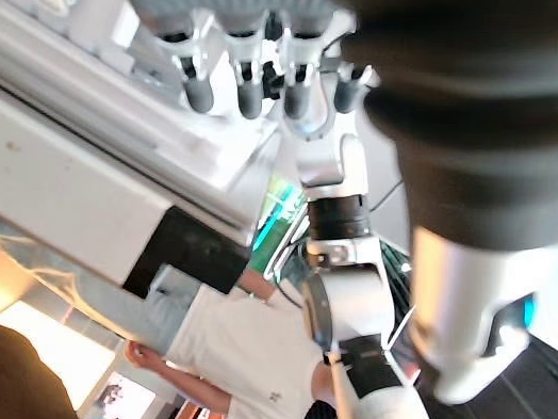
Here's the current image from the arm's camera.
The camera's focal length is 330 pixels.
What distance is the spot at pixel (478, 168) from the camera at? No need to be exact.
6cm
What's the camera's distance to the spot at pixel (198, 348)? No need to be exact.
101cm
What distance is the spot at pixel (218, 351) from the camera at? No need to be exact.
100cm
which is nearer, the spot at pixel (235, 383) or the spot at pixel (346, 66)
the spot at pixel (346, 66)
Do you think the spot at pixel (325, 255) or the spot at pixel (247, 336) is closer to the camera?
the spot at pixel (325, 255)
